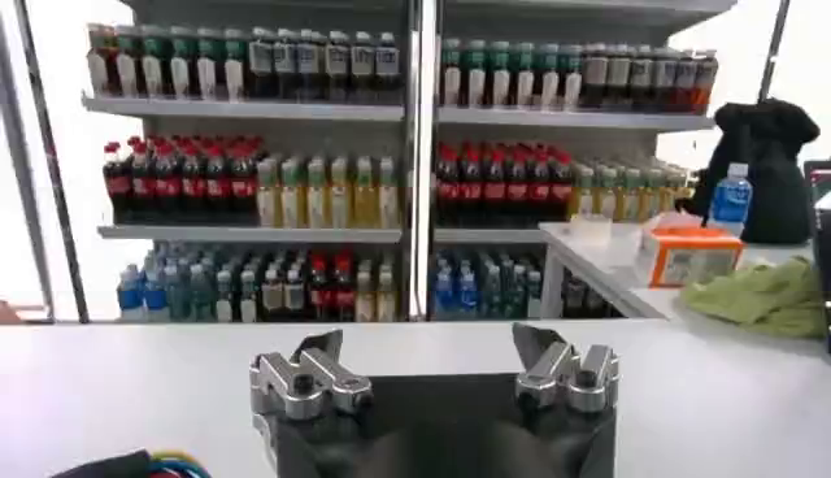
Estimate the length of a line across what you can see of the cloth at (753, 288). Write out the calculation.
True span ≈ 9.4 cm
Edge pixels: (753, 266), (753, 329)
Apparent span = 329 - 266 = 63 px
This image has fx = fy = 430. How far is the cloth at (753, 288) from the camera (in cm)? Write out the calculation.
Distance = focal length · true span / apparent span = 430 · 9.4 / 63 = 64.2 cm
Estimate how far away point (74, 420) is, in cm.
38.3
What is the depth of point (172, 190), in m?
1.240
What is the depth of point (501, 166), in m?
1.320
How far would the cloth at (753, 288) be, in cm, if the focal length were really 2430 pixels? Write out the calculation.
Distance = focal length · true span / apparent span = 2430 · 9.4 / 63 = 362.6 cm
